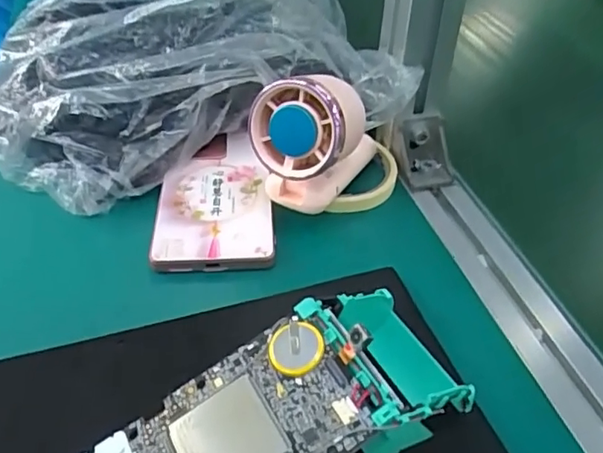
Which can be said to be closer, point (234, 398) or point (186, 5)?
point (234, 398)

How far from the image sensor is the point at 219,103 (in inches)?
16.24

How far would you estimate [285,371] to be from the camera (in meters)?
0.245

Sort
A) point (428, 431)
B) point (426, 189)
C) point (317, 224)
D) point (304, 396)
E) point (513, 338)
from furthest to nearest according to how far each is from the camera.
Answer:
point (426, 189)
point (317, 224)
point (513, 338)
point (428, 431)
point (304, 396)

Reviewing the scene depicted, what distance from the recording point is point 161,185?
15.49 inches

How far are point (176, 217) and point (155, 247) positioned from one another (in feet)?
0.105

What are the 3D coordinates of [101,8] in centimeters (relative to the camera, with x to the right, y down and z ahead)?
(-18.3, -19.9, 52.2)

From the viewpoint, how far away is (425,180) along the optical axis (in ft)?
1.391

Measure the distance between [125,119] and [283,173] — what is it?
120 millimetres

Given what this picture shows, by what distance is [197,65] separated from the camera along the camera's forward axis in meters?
0.392

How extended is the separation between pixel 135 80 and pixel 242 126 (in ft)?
0.279

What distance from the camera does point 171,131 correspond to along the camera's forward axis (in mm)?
391

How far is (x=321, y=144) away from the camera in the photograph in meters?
0.334

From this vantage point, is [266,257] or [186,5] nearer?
[266,257]

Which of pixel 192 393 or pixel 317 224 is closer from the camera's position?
pixel 192 393

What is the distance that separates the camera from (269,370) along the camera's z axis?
249 mm

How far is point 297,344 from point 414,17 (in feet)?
0.798

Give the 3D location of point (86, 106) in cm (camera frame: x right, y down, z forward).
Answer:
(-14.4, -8.0, 38.2)

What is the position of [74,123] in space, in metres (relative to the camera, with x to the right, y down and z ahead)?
(-0.154, -0.070, 0.388)

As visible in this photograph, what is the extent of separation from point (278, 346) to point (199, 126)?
202 mm

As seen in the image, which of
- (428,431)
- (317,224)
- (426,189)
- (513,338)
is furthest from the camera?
(426,189)

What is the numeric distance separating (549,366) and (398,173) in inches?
6.52

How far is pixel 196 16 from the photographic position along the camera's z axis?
1.484 feet
